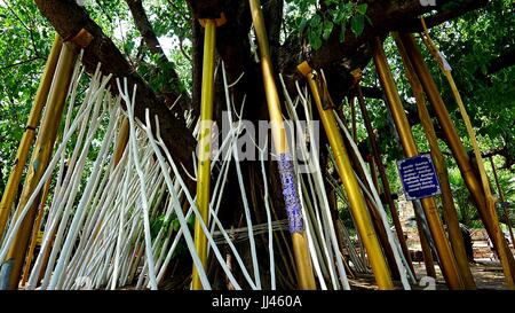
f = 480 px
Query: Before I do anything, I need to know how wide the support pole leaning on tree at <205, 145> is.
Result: I'd estimate 11cm.
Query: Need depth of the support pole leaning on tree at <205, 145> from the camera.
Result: Depth: 476cm.
